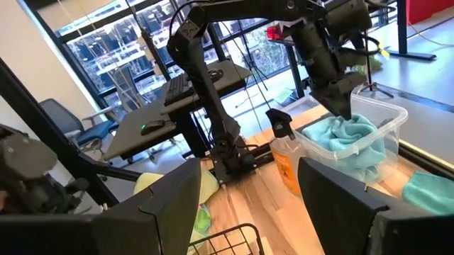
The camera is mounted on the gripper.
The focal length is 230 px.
Question: Would turning the camera to the left make the blue towel at [335, 132] drift toward the edge of the frame?
Answer: yes

Question: To move the blue towel at [335, 132] to the centre of the picture, should it be slid left or right?
Answer: left

